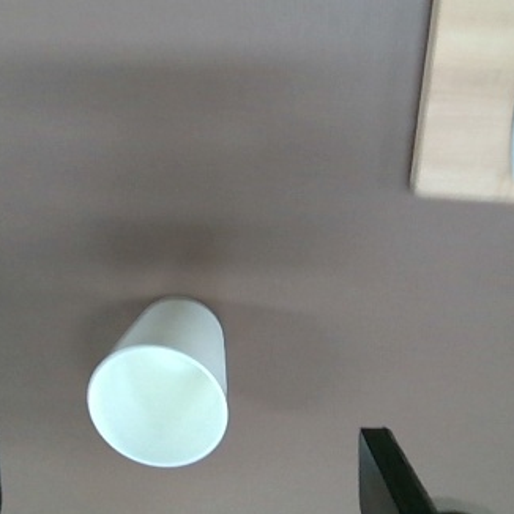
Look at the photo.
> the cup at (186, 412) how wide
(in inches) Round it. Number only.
3
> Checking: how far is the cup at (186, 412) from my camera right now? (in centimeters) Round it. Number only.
34
